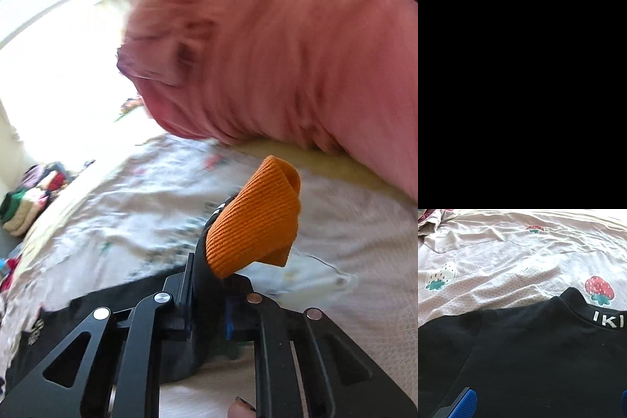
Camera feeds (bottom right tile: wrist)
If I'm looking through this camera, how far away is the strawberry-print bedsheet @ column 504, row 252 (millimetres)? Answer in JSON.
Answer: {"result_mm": 353}
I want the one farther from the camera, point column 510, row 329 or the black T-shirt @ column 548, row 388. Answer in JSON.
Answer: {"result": "point column 510, row 329"}
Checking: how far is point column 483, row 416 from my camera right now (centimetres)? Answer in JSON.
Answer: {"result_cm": 13.6}
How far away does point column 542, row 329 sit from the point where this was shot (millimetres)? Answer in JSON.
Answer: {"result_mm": 210}
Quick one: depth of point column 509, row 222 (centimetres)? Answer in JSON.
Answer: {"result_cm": 46.0}
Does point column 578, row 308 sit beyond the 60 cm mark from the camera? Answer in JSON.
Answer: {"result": false}
